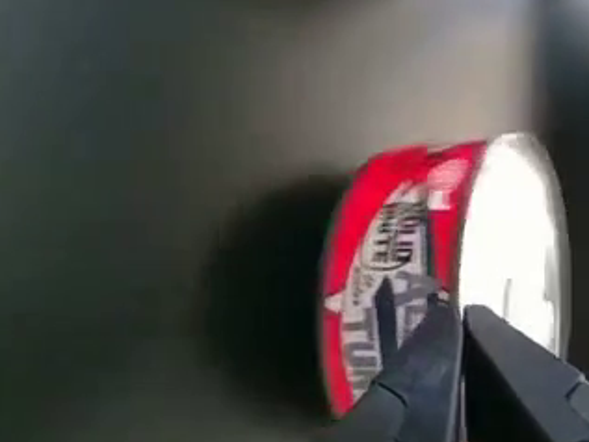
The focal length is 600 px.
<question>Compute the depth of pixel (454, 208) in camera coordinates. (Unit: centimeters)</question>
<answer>It's roughly 12.5 centimeters from the lens.</answer>
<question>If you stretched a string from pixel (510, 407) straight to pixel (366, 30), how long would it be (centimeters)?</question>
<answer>approx 13.6 centimeters</answer>
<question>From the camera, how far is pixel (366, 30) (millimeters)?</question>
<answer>Depth: 180 millimeters.</answer>
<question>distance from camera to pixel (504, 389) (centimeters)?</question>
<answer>Approximately 7.0 centimeters.</answer>
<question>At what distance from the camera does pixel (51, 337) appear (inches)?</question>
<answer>About 4.8 inches.</answer>
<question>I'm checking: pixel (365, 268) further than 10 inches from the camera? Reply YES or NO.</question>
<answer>NO</answer>
